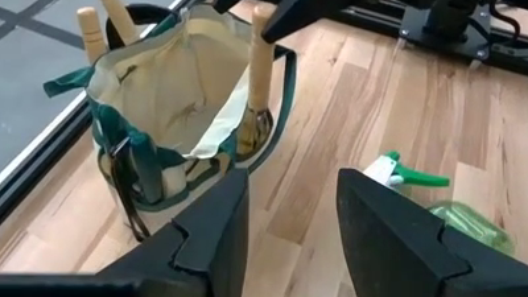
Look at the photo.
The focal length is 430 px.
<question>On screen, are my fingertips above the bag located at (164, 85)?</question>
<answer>No</answer>
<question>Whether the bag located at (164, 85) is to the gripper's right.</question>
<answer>No</answer>
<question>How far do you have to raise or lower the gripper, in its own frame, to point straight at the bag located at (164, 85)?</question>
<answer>65 mm down</answer>
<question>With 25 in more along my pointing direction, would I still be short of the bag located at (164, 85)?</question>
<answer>No</answer>
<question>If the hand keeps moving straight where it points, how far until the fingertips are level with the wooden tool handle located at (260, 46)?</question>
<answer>201 mm</answer>
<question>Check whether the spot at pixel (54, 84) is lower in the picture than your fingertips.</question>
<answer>No</answer>
